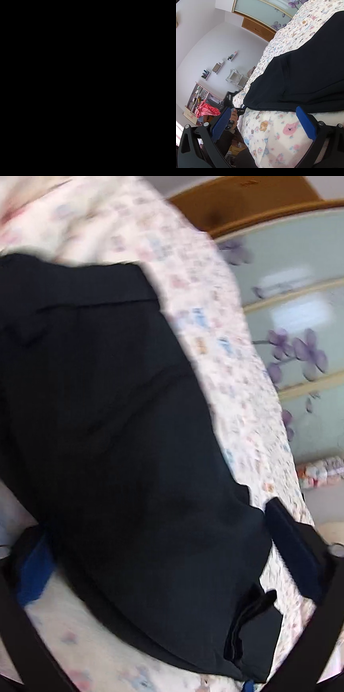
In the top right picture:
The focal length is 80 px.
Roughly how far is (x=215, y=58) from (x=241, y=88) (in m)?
1.408

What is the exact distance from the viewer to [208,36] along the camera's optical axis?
2335mm

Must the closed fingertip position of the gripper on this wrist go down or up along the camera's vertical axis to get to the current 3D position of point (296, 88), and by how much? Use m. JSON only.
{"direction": "up", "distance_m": 0.027}

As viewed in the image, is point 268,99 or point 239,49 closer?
point 268,99

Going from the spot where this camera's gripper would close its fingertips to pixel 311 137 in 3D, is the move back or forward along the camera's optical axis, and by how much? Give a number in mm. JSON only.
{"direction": "back", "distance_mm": 76}

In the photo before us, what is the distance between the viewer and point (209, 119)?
1042mm

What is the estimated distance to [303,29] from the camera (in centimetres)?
28.4

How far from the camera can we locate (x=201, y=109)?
3.570ft

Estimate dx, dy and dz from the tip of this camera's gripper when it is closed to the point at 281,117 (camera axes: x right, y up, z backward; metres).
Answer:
(0.036, -0.031, -0.019)

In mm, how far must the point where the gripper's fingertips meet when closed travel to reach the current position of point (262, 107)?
112

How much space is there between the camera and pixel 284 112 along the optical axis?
0.150 metres

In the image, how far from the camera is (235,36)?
2.764m

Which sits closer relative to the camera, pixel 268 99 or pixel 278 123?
pixel 278 123

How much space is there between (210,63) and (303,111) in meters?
2.861

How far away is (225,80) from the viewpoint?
2.345 meters

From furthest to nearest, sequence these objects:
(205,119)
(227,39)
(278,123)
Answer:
1. (227,39)
2. (205,119)
3. (278,123)

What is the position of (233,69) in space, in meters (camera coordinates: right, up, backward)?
(-0.818, 0.445, -2.307)

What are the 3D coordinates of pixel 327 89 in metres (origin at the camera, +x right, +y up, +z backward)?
(0.092, -0.007, -0.080)

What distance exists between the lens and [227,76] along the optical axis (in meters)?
2.393

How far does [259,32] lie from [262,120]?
141.12 inches

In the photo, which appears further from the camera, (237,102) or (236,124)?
(237,102)

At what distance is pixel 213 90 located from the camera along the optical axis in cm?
216.2

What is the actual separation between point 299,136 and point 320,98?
2.43 inches

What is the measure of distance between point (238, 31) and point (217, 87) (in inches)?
98.54

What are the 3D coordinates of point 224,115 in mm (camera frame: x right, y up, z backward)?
(-46, -40, -88)

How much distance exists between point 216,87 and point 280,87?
8.012 feet

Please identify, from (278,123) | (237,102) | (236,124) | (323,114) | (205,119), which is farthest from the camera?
(205,119)
